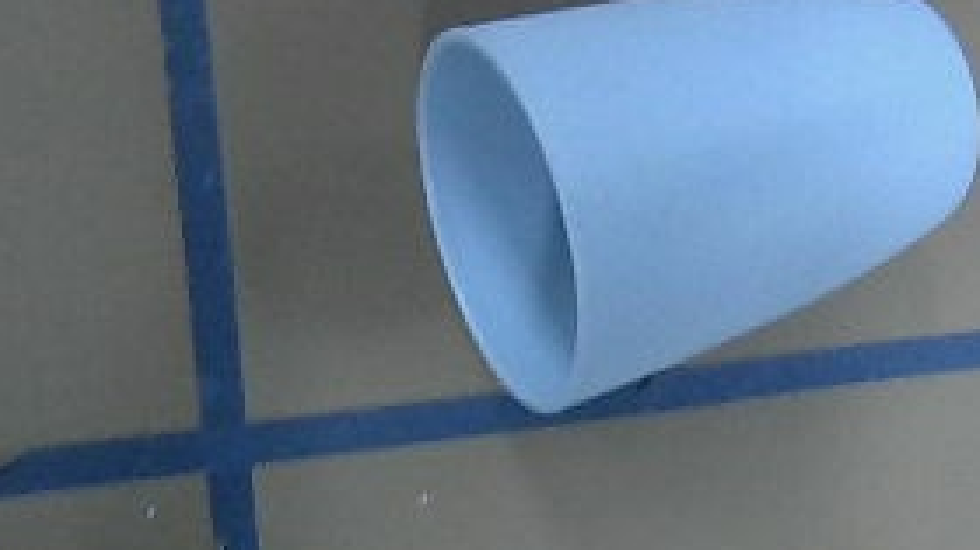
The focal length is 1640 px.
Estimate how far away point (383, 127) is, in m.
0.359
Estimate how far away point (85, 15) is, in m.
0.333
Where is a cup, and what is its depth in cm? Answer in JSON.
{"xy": [659, 173], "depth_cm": 30.7}
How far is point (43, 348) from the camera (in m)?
0.342
